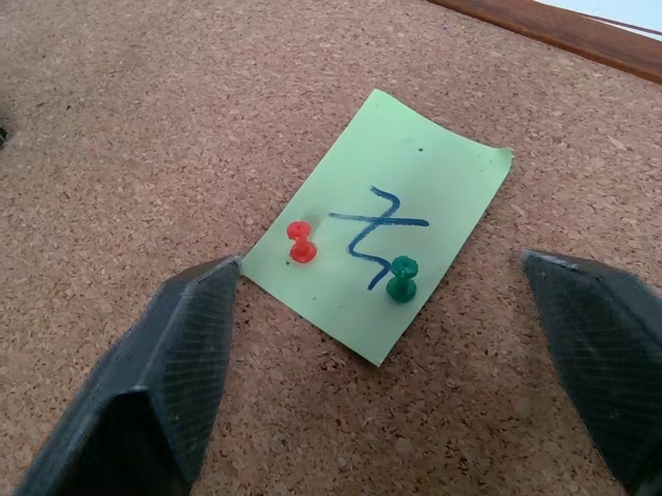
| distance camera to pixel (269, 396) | 0.101m. |
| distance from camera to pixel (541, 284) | 0.094m. |
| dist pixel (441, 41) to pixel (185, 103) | 0.101m. |
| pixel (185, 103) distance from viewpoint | 0.155m. |
